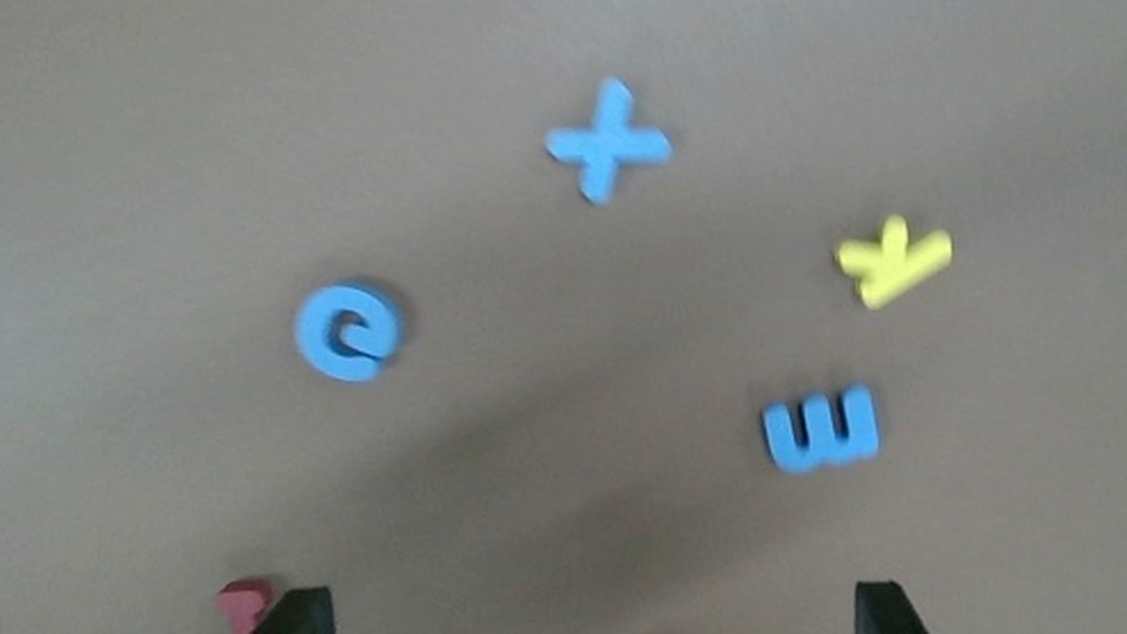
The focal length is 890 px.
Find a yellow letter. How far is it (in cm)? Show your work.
Position in the image: (895, 261)
Edge pixels: (854, 279), (931, 230)
Size in the image = √((931 - 854)² + (279 - 230)²) = 91 px
Physical size ≈ 3.0 cm
Depth = focal length × physical size / size in the image = 890 × 3.0 / 91 = 29.3 cm
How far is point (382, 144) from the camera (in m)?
0.28
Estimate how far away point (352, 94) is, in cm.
27.6
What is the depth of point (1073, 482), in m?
0.31
